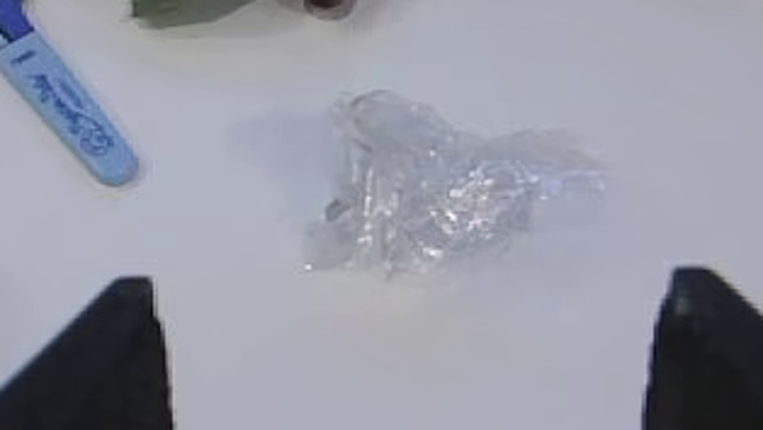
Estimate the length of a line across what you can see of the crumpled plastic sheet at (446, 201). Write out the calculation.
True span ≈ 7.1 cm
Opposite edges: (333, 175), (545, 225)
Span in the image = sqrt((545 - 333)^2 + (225 - 175)^2) = 218 px
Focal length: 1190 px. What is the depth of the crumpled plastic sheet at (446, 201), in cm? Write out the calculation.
Distance = focal length * true span / span in the image = 1190 * 7.1 / 218 = 38.8 cm
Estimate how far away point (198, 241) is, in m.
0.375
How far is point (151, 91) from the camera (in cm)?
41.1
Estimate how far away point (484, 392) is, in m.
0.349
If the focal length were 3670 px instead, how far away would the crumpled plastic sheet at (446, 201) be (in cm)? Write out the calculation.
Distance = focal length * true span / span in the image = 3670 * 7.1 / 218 = 119.5 cm
